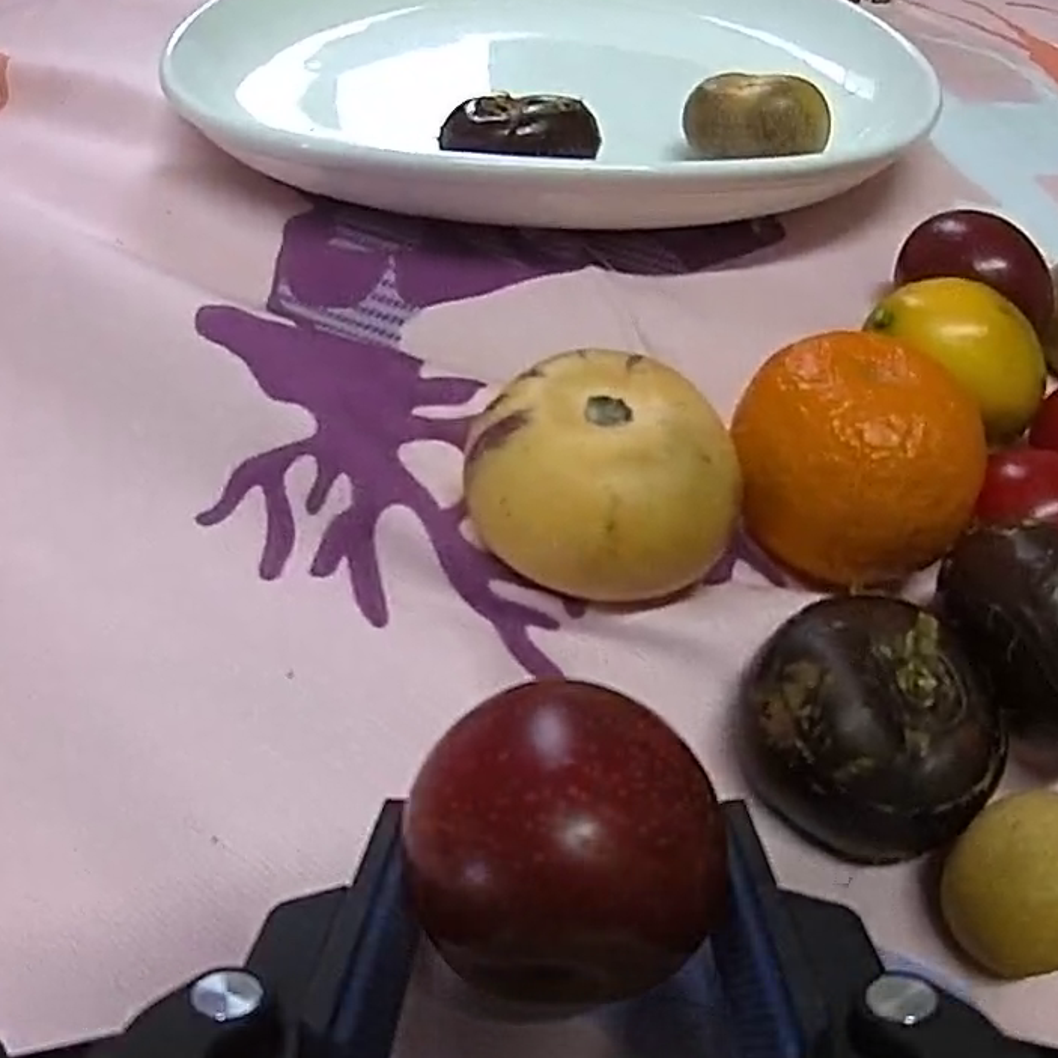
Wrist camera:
If I pad the canvas so the white plate at (330, 69) ends up centred, which side needs no padding, left or right?
Options: left | right
-> right
Where should a robot be, left or right of the white plate at (330, 69), to push it away from the side edge of the picture it's nearest?
Options: right | left
-> left
